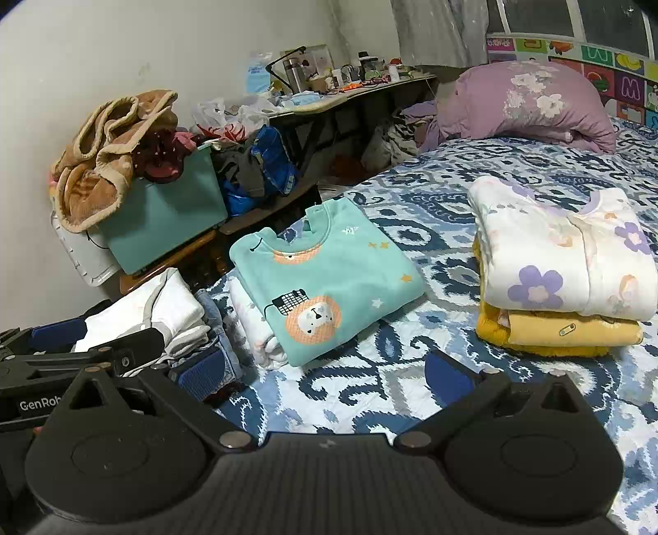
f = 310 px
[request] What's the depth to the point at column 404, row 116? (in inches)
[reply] 52.8 inches
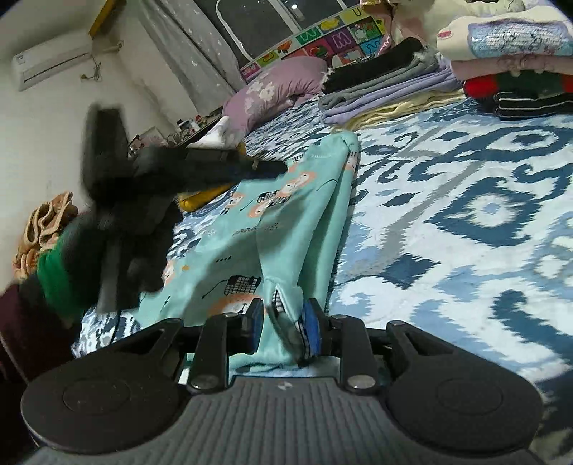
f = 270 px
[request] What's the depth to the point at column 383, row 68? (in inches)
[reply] 14.6 inches
